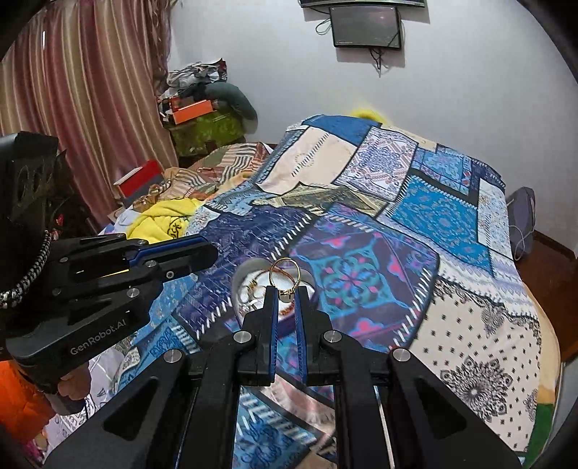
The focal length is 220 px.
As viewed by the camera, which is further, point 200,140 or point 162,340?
point 200,140

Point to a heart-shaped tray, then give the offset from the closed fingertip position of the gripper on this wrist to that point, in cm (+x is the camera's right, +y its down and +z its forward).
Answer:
[243, 274], offset (-4.7, 0.7, 13.3)

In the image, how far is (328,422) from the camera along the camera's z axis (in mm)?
155

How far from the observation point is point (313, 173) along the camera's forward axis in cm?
56.8

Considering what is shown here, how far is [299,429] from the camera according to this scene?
0.499 ft

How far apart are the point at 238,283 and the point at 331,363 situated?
200 mm

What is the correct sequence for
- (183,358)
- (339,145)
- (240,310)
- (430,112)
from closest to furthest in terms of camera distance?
1. (183,358)
2. (240,310)
3. (339,145)
4. (430,112)

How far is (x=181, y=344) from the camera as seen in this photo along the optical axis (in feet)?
0.760

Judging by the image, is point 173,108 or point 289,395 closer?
point 289,395

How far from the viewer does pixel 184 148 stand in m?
1.549

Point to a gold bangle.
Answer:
(285, 273)

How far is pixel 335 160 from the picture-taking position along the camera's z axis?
1.925ft

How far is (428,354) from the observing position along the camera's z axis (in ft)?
0.614

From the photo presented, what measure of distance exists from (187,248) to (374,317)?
0.207 m

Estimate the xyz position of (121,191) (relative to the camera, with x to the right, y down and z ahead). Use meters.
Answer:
(-0.853, -0.250, 0.947)

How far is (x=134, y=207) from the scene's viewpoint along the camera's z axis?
2.584 ft

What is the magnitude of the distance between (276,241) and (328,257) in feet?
0.261

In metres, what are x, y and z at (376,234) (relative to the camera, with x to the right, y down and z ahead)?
(0.137, -0.006, 0.304)

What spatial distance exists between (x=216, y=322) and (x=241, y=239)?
0.131 meters
